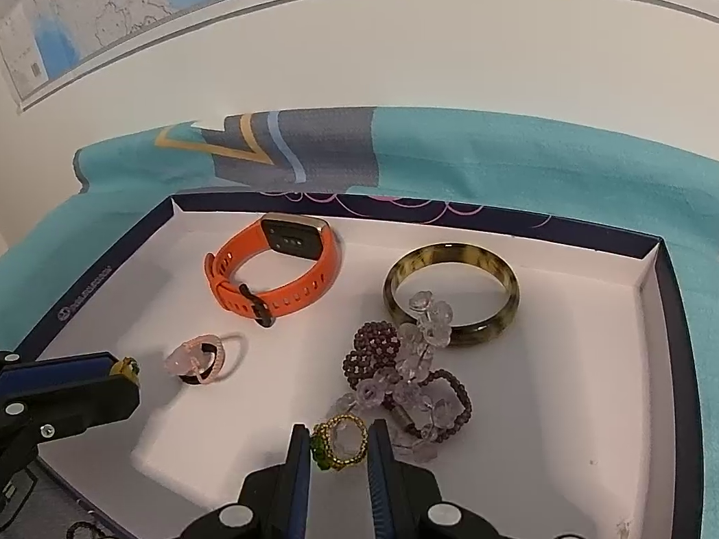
Operator: Exceeds 1.2 in in width: the orange watch?
Robot: yes
Operator: please estimate depth for the orange watch
Robot: about 8.8 in
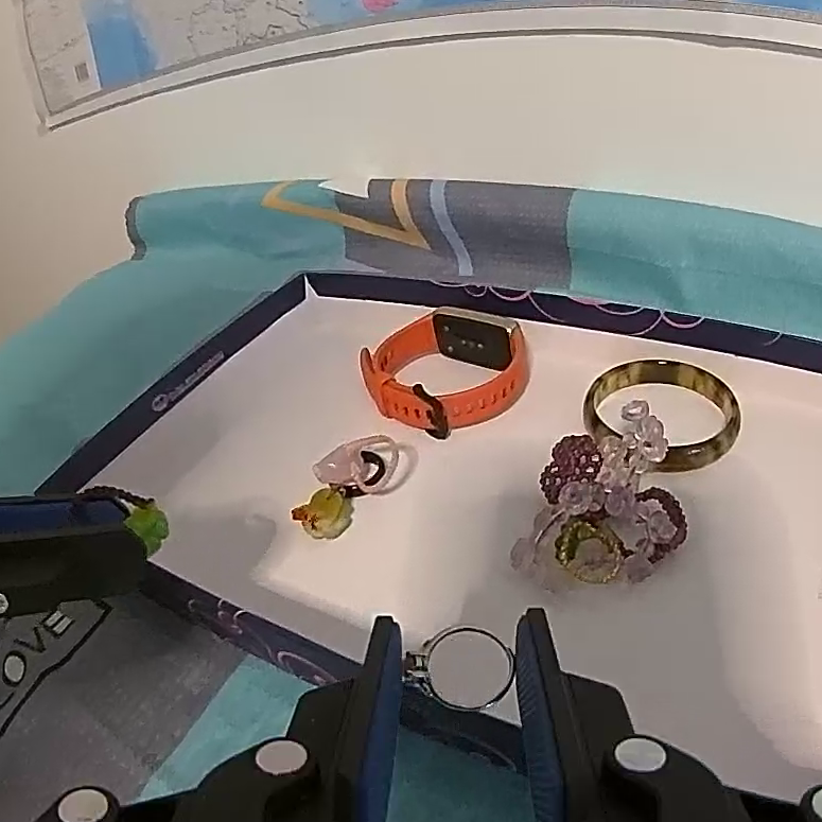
Operator: please estimate depth for the orange watch
Robot: about 11.0 in
